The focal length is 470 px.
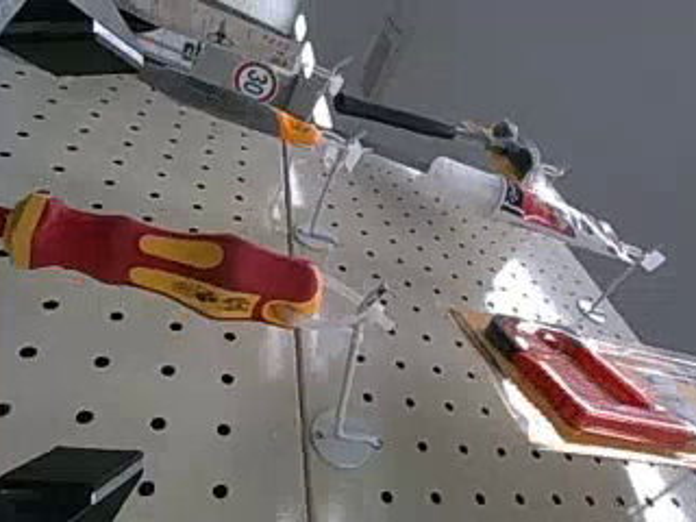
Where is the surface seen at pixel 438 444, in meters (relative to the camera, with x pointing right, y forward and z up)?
(0.053, 0.273, -0.108)

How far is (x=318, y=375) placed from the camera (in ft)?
0.91

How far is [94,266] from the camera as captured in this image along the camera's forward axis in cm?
15.5

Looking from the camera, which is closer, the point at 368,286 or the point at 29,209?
the point at 29,209

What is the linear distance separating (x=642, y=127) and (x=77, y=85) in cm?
125.0

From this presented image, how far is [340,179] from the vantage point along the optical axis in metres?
0.49

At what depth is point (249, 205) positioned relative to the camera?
384 mm

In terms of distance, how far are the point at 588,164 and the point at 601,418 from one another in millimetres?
1267

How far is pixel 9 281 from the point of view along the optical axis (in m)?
0.24

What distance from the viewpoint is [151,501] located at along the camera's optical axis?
0.632ft

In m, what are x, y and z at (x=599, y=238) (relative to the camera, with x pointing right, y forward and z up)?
(0.224, 0.405, 0.020)

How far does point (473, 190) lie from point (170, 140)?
25.8cm

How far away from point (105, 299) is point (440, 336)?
22.4cm

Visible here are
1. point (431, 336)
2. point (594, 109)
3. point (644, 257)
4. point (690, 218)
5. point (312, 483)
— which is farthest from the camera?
point (594, 109)

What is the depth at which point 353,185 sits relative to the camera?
495 mm

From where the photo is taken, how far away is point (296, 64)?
45.5 cm

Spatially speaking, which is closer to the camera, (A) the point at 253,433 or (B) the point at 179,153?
(A) the point at 253,433

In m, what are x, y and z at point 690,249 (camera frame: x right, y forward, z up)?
(0.823, 1.074, 0.029)

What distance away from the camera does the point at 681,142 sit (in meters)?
1.08

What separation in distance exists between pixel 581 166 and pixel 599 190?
0.09m

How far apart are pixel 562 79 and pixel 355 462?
1.37 metres

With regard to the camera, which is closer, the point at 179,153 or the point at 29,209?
the point at 29,209

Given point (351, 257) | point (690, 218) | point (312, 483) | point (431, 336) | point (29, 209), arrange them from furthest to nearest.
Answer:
point (690, 218), point (351, 257), point (431, 336), point (312, 483), point (29, 209)
